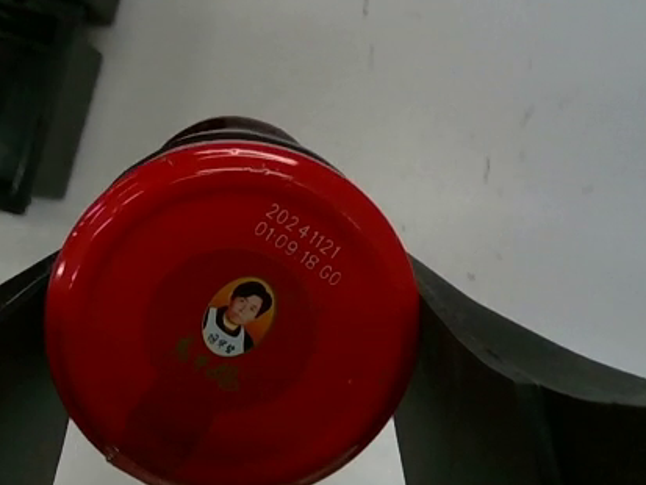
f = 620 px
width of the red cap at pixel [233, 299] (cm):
6.6
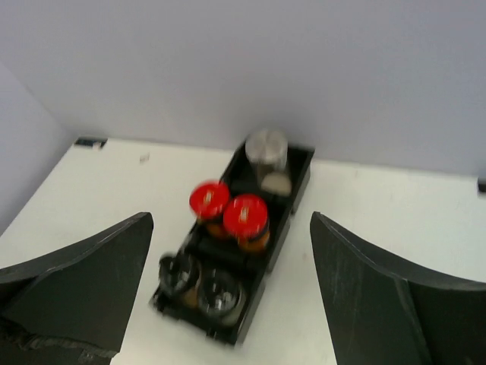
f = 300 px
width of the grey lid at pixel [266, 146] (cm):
6.9
